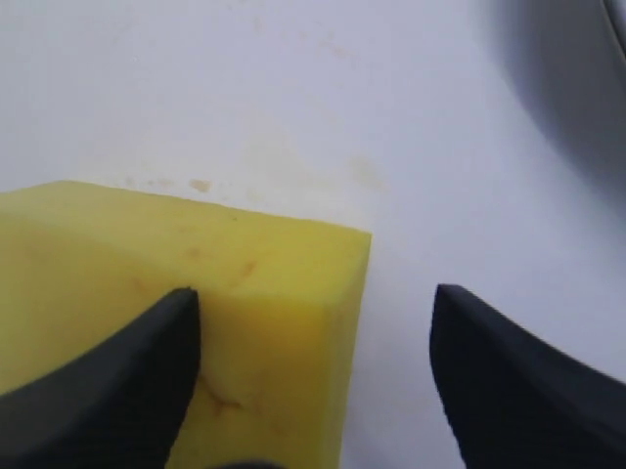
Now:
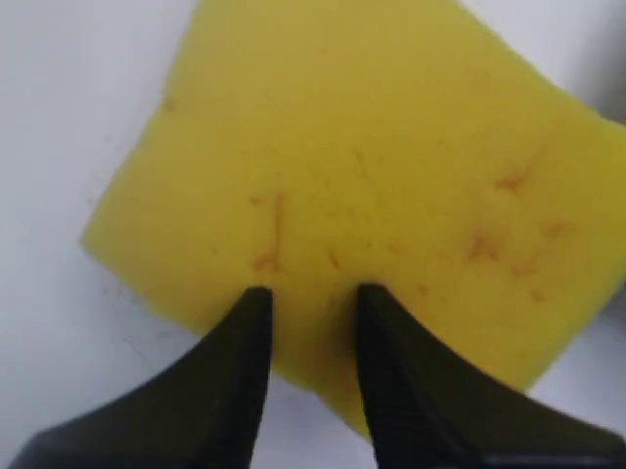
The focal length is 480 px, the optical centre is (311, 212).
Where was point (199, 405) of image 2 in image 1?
on the gripper
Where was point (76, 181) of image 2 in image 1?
hidden
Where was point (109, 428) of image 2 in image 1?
on the gripper
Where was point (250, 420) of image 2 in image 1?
on the gripper
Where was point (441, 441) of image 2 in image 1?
on the gripper
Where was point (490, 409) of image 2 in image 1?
on the gripper
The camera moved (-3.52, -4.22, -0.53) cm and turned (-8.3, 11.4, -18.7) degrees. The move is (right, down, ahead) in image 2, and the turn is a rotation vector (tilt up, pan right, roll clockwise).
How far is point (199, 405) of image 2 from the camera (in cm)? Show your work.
In image 1: it moves with the camera, so can't triangulate
Depth by eye ≈ 6.5 cm
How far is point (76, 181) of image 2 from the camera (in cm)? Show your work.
In image 1: hidden, so can't triangulate
Depth by eye ≈ 17.4 cm
